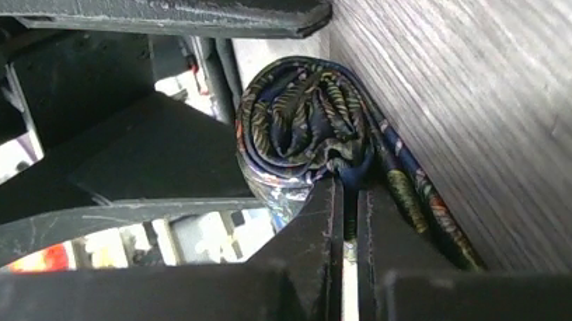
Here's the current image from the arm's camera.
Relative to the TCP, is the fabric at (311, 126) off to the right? No
